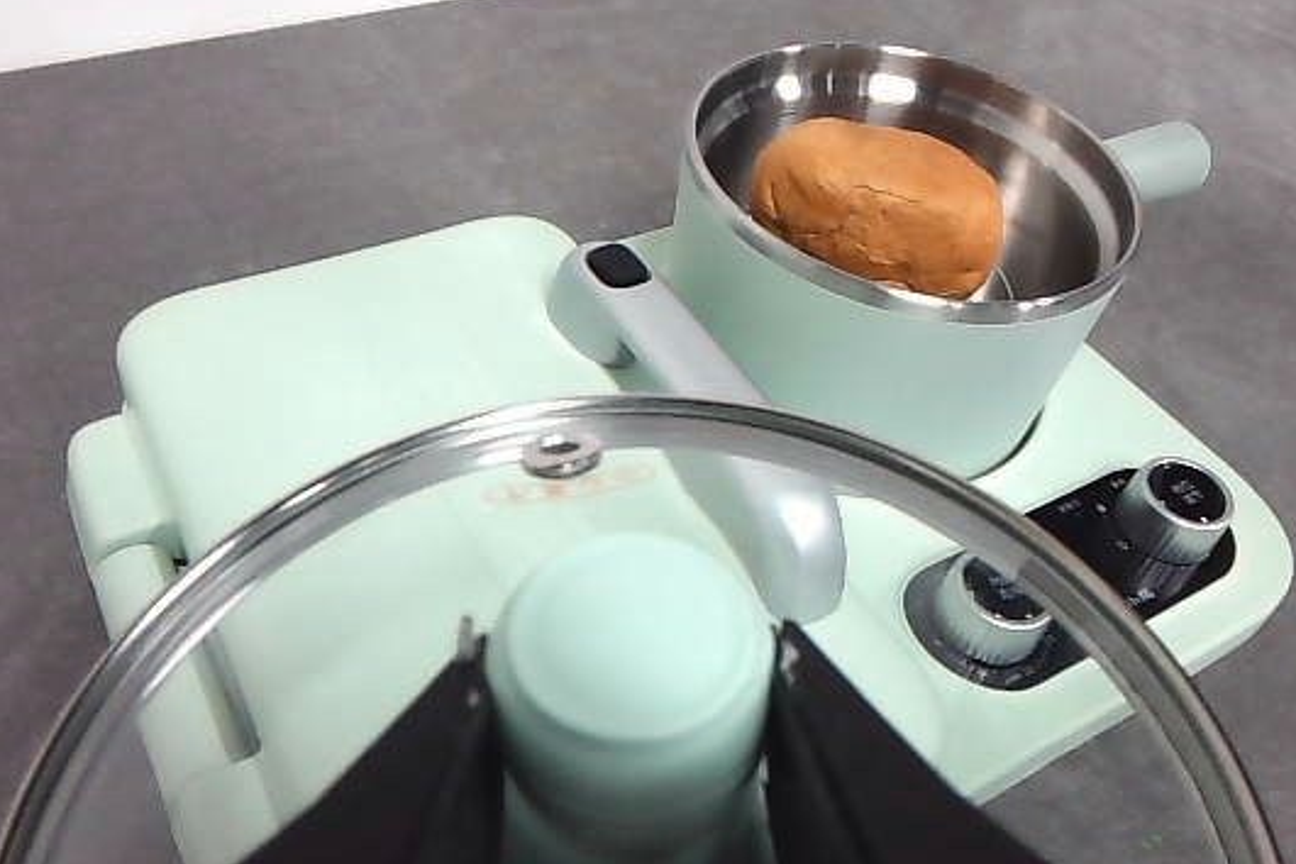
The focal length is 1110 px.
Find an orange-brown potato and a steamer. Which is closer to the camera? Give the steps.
Orange-brown potato: at (879, 201), depth ~ 39.0 cm
Steamer: at (860, 367), depth ~ 34.9 cm
Compare the depths: 34.9 < 39.0
Closer: steamer
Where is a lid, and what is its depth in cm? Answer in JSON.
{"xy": [567, 455], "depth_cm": 19.8}
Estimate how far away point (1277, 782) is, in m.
0.392
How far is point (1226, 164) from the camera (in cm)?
67.9
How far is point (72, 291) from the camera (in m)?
0.494
